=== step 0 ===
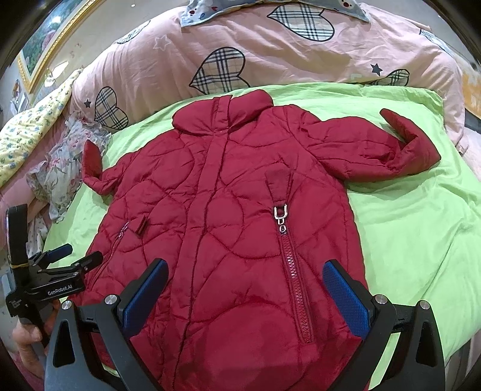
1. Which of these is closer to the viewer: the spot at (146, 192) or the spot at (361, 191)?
spot at (361, 191)
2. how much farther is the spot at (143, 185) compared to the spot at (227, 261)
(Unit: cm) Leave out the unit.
11.3
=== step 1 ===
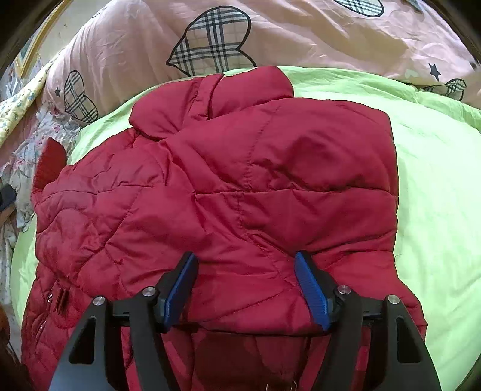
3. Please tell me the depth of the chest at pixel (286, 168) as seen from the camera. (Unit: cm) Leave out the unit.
11.1
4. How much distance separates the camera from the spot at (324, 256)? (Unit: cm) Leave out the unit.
10.0
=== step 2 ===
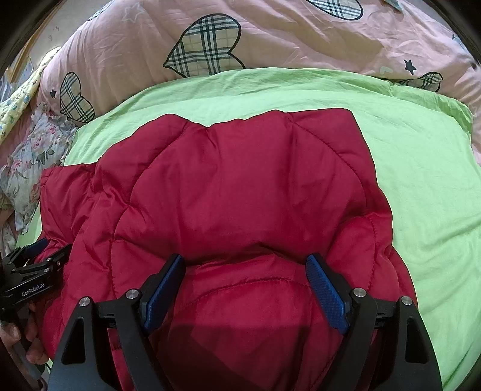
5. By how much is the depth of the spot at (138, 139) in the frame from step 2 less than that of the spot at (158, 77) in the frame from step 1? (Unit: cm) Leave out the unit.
18.1
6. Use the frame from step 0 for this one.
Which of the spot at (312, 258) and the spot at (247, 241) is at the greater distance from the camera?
spot at (247, 241)
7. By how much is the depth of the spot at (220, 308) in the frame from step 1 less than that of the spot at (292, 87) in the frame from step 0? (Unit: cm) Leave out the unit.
33.3
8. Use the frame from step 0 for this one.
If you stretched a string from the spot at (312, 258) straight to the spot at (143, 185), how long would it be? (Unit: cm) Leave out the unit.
32.7
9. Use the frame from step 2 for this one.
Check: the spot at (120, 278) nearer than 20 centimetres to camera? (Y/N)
Y
